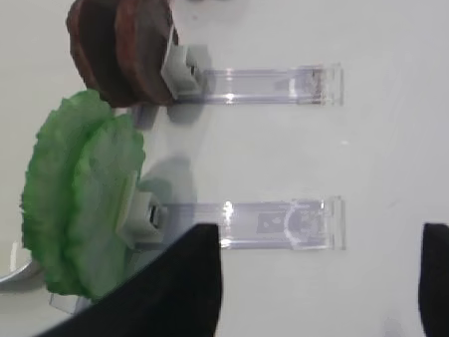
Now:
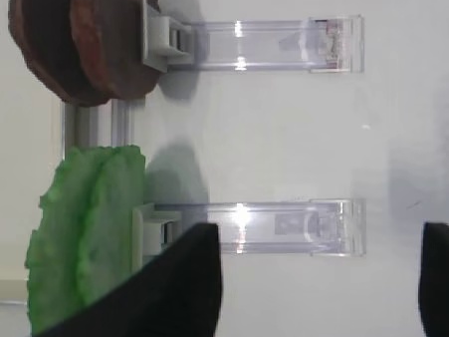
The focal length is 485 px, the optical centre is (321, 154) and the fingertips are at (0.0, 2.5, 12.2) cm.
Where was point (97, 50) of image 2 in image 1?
[132, 32]
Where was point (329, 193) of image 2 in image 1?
[309, 195]
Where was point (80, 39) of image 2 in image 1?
[119, 26]
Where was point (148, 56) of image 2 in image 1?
[166, 72]
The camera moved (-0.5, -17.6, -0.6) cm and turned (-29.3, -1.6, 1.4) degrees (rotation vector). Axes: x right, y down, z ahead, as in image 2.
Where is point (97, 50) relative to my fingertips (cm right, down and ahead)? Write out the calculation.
Same point in image 1: (132, 32)
Lens distortion: small
Without the rotation = (132, 32) rotated by (29.3, 1.6, -1.4) degrees = (81, -293)
Disparity in y = -293 - 50 = -343 px
Pixels from centre = -293 - 154 = -447 px
Depth = (focal length · move down - pixels from centre · move ahead) / disparity = (485 · (-17.6) - (-447) · (-0.6)) / (-343) = (-8536 - 268.2) / (-343) = -8804.2 / (-343) = 25.7 cm
Right of the camera = (x - centre x) · depth / focal length = (97 - 321) · 25.7 / 485 = -11.9 cm
Down from the camera = (y - centre y) · depth / focal length = (50 - 154) · 25.7 / 485 = -5.5 cm
From the fingertips = (right, down, depth) - fingertips = (-11.9, -5.5, 25.7) - (0.0, 2.5, 12.2) = (-11.9, -8.0, 13.5) cm
Between the fingers? no
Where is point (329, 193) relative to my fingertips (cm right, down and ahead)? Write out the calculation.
Same point in image 1: (309, 195)
Lens distortion: small
Without the rotation = (309, 195) rotated by (29.3, 1.6, -1.4) degrees = (320, -67)
Disparity in y = -67 - 193 = -260 px
Pixels from centre = -67 - 154 = -221 px
Depth = (focal length · move down - pixels from centre · move ahead) / disparity = (485 · (-17.6) - (-221) · (-0.6)) / (-260) = (-8536 - 132.6) / (-260) = -8668.6 / (-260) = 33.3 cm
Right of the camera = (x - centre x) · depth / focal length = (329 - 321) · 33.3 / 485 = 0.5 cm
Down from the camera = (y - centre y) · depth / focal length = (193 - 154) · 33.3 / 485 = 2.7 cm
From the fingertips = (right, down, depth) - fingertips = (0.5, 2.7, 33.3) - (0.0, 2.5, 12.2) = (0.5, 0.2, 21.1) cm
Between the fingers? no
